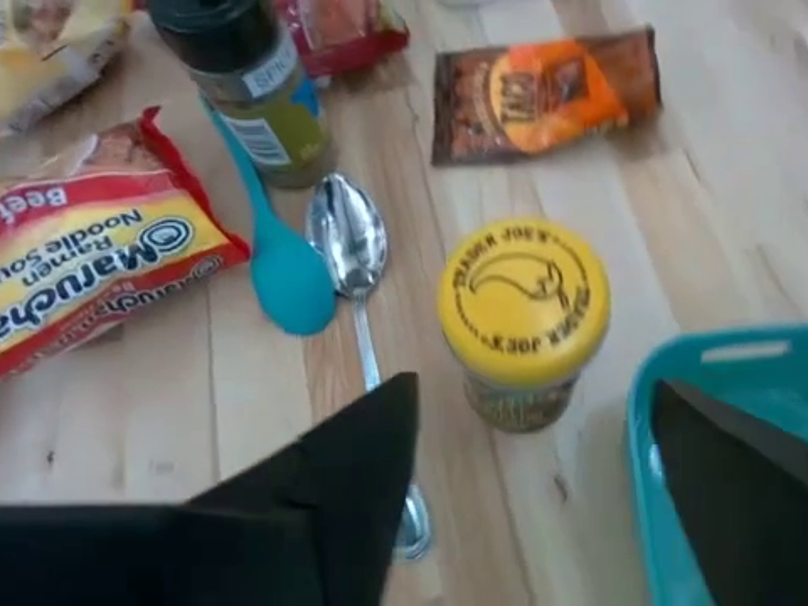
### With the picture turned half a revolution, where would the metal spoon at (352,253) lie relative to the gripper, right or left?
right

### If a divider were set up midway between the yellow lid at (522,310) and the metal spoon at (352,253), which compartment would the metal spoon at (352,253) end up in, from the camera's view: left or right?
left

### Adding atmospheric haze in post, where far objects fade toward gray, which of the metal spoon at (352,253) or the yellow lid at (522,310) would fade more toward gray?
the metal spoon

